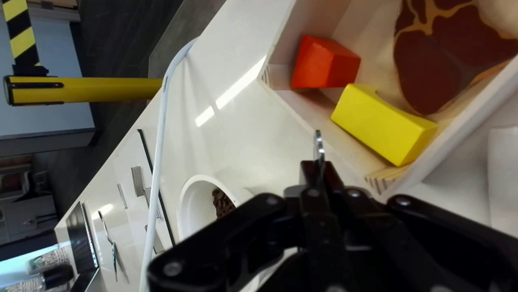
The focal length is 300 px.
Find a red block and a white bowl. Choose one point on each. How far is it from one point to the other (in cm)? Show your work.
Red block: pixel (328, 63), depth ≈ 20.9 cm
White bowl: pixel (196, 210), depth ≈ 36.3 cm
Difference across the image ≈ 18.5 cm
Depth difference = 36.3 − 20.9 = 15.4 cm
Straight-line distance = √(difference across the image² + depth difference²) = √(18.5² + 15.4²) = 24.1 cm
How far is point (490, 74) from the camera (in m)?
0.171
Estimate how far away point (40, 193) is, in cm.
685.9
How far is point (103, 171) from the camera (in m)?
0.793
